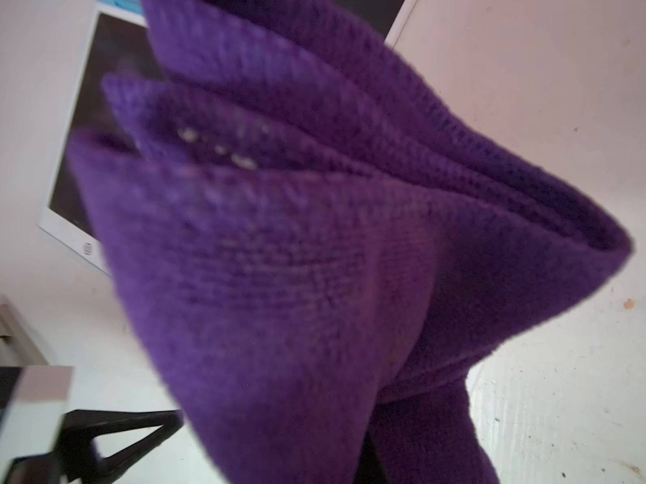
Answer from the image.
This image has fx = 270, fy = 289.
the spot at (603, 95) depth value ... 8 in
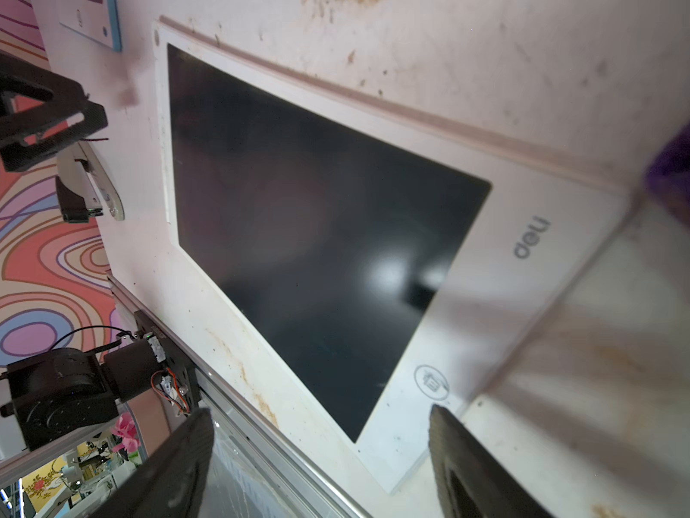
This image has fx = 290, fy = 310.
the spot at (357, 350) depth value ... 6 in
